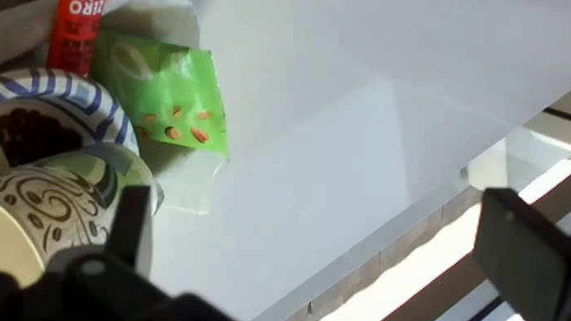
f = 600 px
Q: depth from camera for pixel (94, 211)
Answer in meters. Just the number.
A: 0.28
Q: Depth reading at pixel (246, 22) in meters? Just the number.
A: 0.49
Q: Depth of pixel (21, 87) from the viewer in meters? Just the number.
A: 0.28
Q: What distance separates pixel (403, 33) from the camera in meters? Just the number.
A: 0.60
